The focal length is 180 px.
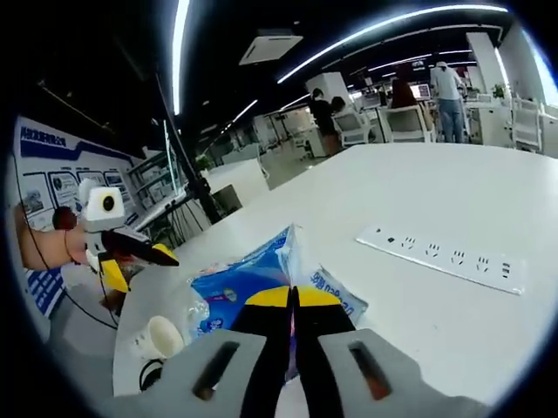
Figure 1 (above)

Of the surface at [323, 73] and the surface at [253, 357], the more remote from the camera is the surface at [323, 73].
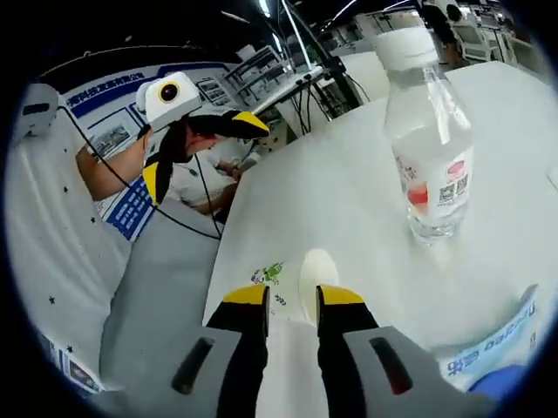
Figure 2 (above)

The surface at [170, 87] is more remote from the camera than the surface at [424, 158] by 80 mm.
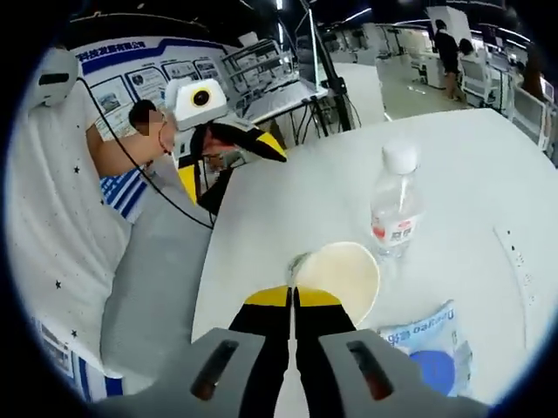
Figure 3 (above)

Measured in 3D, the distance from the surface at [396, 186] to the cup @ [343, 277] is 90 mm.
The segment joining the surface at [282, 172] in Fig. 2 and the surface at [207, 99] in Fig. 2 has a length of 3575 mm.
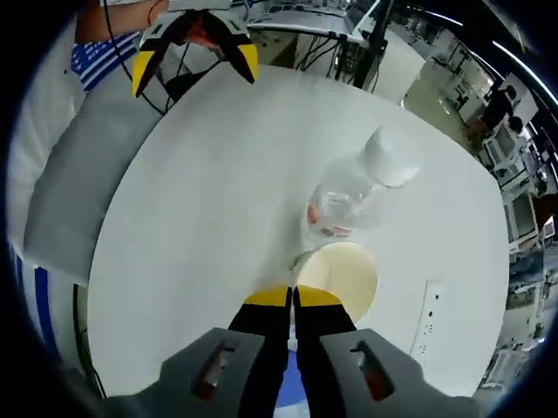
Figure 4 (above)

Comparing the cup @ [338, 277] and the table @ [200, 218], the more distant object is the table.
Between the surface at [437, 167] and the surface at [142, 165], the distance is 627 mm.
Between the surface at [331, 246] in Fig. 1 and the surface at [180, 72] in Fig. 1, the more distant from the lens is the surface at [180, 72] in Fig. 1.
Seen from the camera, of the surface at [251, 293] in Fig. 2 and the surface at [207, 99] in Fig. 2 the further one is the surface at [207, 99] in Fig. 2.
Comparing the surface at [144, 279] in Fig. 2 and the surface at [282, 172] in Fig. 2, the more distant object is the surface at [282, 172] in Fig. 2.
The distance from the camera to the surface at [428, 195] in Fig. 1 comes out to 301 mm.
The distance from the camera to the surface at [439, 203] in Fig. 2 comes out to 85 mm.
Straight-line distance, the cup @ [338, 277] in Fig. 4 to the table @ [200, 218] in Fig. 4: 193 mm.
